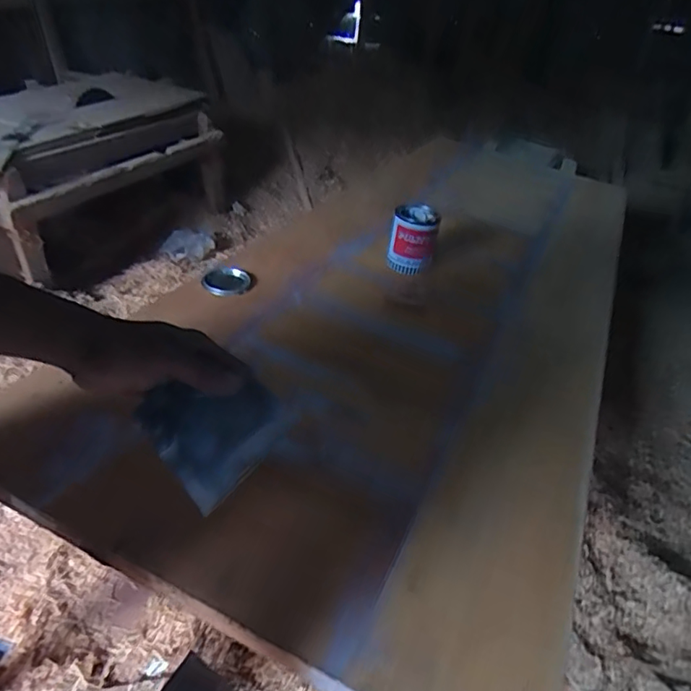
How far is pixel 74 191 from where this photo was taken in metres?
2.10

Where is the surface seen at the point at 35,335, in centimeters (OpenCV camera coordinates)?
(-22.4, -0.7, 38.9)

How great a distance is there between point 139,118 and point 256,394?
8.366 feet

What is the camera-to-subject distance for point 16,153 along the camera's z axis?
202.2cm

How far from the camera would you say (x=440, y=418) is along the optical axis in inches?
33.69

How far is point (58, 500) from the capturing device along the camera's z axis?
62.5cm

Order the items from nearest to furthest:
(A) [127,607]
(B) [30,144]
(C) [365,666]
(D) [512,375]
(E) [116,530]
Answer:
(C) [365,666]
(E) [116,530]
(D) [512,375]
(A) [127,607]
(B) [30,144]

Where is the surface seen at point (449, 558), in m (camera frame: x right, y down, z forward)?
(0.127, 0.259, 0.619)

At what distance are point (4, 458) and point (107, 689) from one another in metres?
0.70

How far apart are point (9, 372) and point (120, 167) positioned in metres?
1.04

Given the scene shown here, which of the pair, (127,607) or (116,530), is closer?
(116,530)

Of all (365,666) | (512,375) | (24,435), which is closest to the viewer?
(365,666)

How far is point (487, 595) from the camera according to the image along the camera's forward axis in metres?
0.59

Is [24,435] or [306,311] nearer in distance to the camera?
[24,435]

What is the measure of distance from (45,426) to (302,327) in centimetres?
47.6

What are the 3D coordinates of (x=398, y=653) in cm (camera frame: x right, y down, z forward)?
(5.4, 31.0, 51.4)

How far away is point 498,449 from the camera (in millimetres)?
795

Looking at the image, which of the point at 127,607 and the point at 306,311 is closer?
the point at 306,311

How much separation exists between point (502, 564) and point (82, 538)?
496 millimetres

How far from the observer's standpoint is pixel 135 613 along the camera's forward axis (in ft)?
3.92

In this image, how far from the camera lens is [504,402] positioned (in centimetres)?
88.2

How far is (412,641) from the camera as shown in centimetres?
52.9

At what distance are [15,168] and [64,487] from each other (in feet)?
5.68
